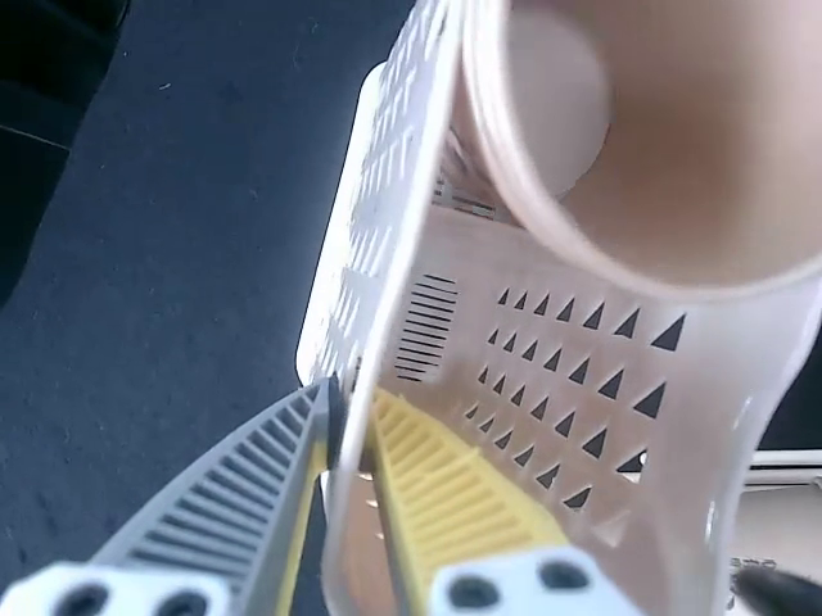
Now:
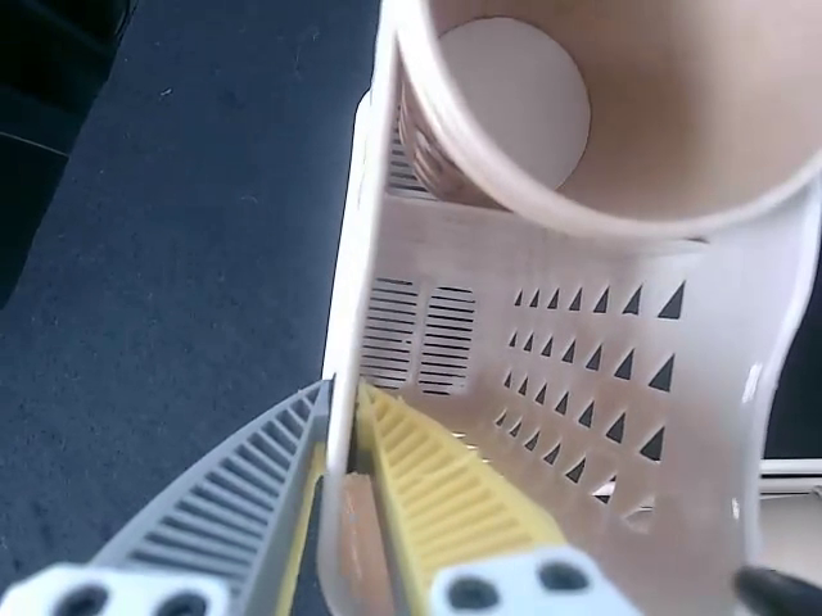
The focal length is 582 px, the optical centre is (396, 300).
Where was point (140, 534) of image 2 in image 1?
on the gripper
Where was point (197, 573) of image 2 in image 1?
on the gripper
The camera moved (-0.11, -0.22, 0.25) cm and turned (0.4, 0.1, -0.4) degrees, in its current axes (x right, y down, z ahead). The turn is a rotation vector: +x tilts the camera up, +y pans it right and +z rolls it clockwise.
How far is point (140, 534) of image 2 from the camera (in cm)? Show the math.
In image 1: it moves with the camera, so can't triangulate
Estimated depth ≈ 8.2 cm
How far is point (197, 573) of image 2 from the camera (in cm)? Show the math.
In image 1: it moves with the camera, so can't triangulate
Estimated depth ≈ 7.7 cm
